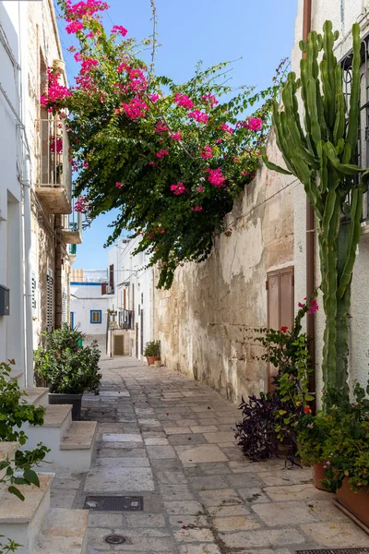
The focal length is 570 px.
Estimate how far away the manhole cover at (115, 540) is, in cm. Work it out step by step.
Opposite edges: (104, 539), (126, 539)
Real span ≈ 12.9 cm
Apparent span = 126 - 104 = 22 px
Distance = focal length * real span / apparent span = 570 * 12.9 / 22 = 334.2 cm
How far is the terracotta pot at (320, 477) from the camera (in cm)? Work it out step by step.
Opposite edges: (317, 463), (323, 491)
Real span ≈ 21.7 cm
Apparent span = sqrt((323 - 317)^2 + (491 - 463)^2) = 29 px
Distance = focal length * real span / apparent span = 570 * 21.7 / 29 = 426.5 cm
